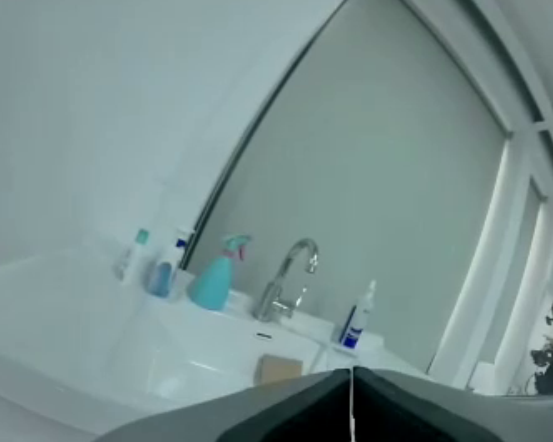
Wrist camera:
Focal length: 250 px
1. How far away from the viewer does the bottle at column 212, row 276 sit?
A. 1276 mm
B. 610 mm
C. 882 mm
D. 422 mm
B
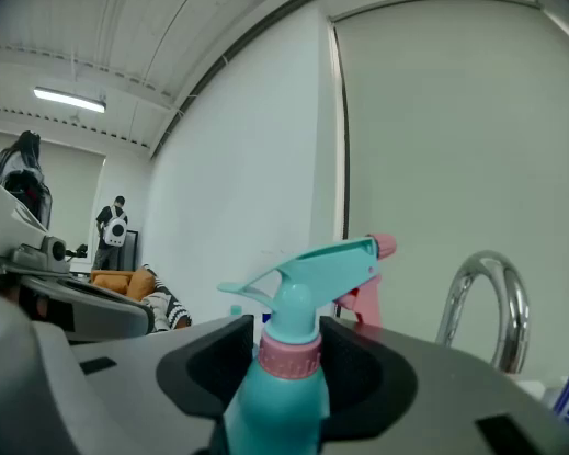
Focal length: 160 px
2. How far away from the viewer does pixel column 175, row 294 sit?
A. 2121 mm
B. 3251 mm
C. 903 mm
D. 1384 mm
C
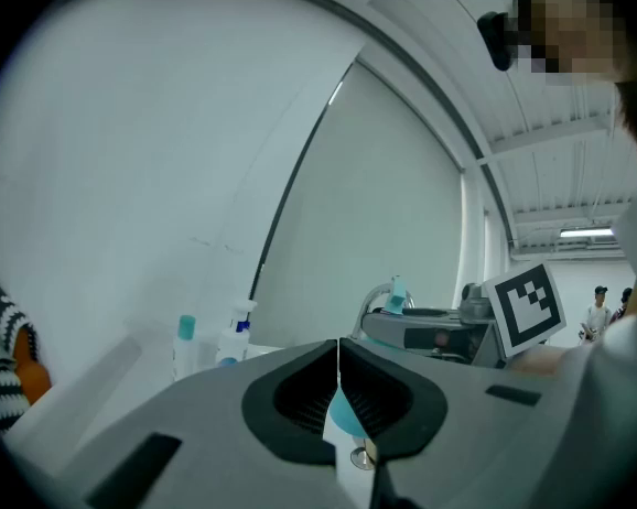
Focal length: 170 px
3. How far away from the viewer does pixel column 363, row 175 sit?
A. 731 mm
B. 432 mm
A
